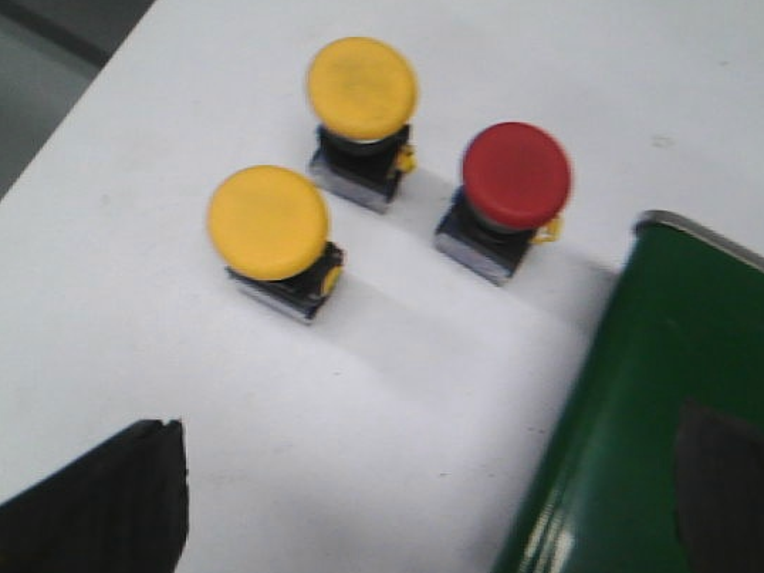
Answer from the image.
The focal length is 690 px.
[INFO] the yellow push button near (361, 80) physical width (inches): 1.4
